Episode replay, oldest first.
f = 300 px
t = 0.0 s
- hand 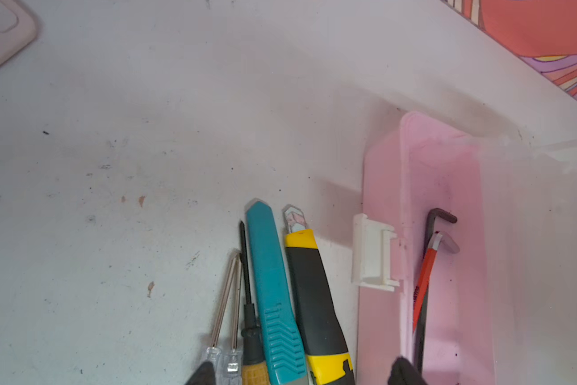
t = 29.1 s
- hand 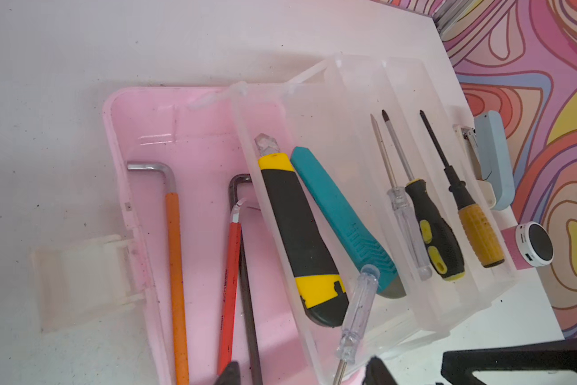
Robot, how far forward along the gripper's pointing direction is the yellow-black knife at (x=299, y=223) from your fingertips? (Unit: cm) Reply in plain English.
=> 15.1 cm forward.
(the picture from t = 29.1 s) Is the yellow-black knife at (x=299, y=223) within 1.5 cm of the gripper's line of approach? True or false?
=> false
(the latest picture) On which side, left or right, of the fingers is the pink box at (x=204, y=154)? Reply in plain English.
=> Left, I think.
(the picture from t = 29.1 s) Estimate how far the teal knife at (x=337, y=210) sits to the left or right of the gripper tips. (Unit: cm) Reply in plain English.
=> About 3.6 cm to the right.
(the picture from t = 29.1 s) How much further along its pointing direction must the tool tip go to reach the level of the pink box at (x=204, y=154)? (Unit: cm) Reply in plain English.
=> 25.4 cm ahead.
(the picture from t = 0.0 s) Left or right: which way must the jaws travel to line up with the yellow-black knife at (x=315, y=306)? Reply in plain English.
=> From what I can see, right.
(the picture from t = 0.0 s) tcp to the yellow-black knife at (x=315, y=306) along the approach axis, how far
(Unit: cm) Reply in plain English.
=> 13.8 cm from the fingertips.
